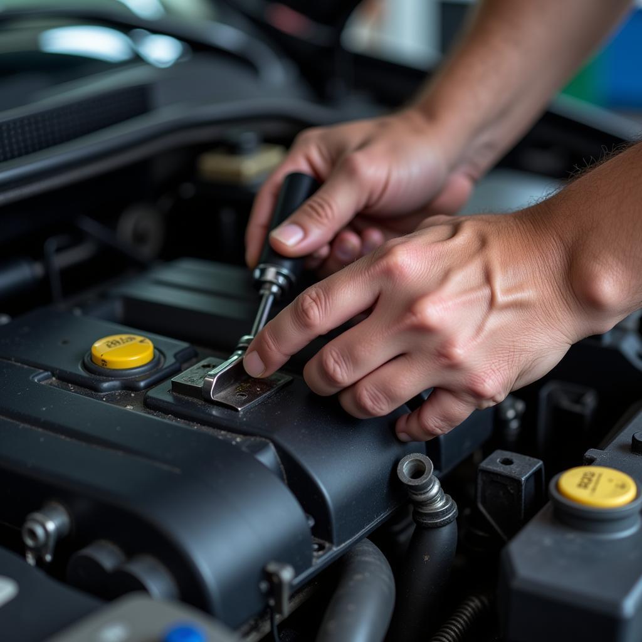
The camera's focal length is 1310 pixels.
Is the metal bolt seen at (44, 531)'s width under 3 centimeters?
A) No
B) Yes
B

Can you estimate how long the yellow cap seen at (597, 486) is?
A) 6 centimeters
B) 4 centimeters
B

